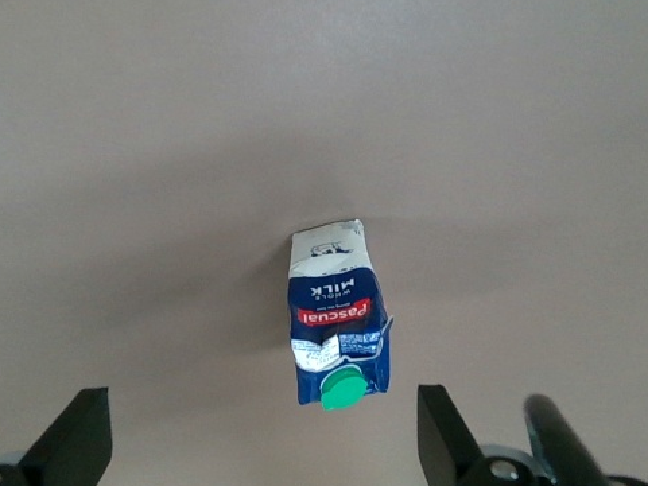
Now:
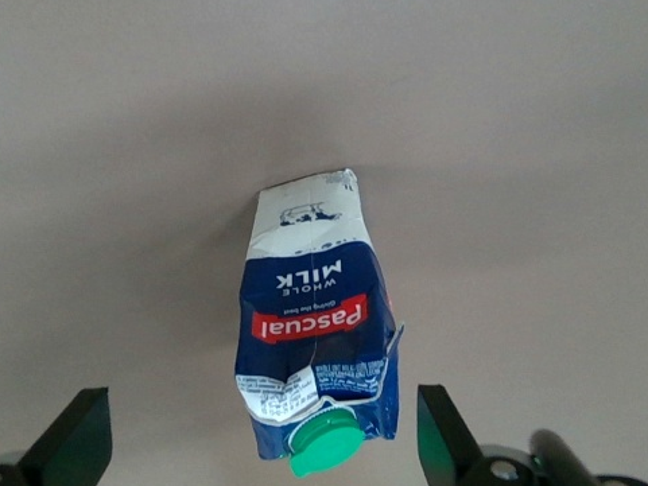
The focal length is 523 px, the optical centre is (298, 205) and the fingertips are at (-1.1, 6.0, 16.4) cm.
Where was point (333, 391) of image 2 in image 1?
[349, 352]
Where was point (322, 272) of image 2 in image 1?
[341, 286]
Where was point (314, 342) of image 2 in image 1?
[337, 325]
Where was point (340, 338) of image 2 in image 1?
[353, 322]
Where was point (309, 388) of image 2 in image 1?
[335, 349]
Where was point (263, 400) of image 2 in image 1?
[307, 355]
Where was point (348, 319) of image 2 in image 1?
[358, 312]
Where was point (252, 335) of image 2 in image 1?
[299, 320]
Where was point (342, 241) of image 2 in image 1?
[354, 267]
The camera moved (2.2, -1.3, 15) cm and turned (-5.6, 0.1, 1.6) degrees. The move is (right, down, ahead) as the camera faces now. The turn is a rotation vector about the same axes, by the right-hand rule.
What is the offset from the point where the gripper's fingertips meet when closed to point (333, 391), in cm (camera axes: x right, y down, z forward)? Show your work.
Same point in image 1: (349, 352)
Lens distortion: small
With the camera's turn undone = (349, 352) rotated by (5.6, -0.1, -1.6) degrees = (350, 297)
Disparity in y = 297 − 391 = -94 px
Pixels from centre = 297 − 205 = 92 px
Depth = (focal length × move down − pixels from centre × move ahead) ÷ disparity = (523 × (-1.3) − 92 × 15) ÷ (-94) = (-679.9 − 1380) ÷ (-94) = -2059.9 ÷ (-94) = 21.9 cm
Right of the camera = (x − centre x) × depth ÷ focal length = (333 − 298) × 21.9 ÷ 523 = 1.5 cm
Down from the camera = (y − centre y) × depth ÷ focal length = (391 − 205) × 21.9 ÷ 523 = 7.8 cm
Offset = (right, down, depth) − fingertips = (1.5, 7.8, 21.9) − (-1.1, 6.0, 16.4) = (2.6, 1.8, 5.5) cm
Between the fingers? no
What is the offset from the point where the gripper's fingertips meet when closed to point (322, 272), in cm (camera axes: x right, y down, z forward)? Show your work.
Same point in image 1: (341, 286)
Lens distortion: small
With the camera's turn undone = (341, 286) rotated by (5.6, -0.1, -1.6) degrees = (341, 233)
Disparity in y = 233 − 272 = -39 px
Pixels from centre = 233 − 205 = 28 px
Depth = (focal length × move down − pixels from centre × move ahead) ÷ disparity = (523 × (-1.3) − 28 × 15) ÷ (-39) = (-679.9 − 420) ÷ (-39) = -1099.9 ÷ (-39) = 28.2 cm
Right of the camera = (x − centre x) × depth ÷ focal length = (322 − 298) × 28.2 ÷ 523 = 1.3 cm
Down from the camera = (y − centre y) × depth ÷ focal length = (272 − 205) × 28.2 ÷ 523 = 3.6 cm
Offset = (right, down, depth) − fingertips = (1.3, 3.6, 28.2) − (-1.1, 6.0, 16.4) = (2.4, -2.4, 11.8) cm
Between the fingers? no
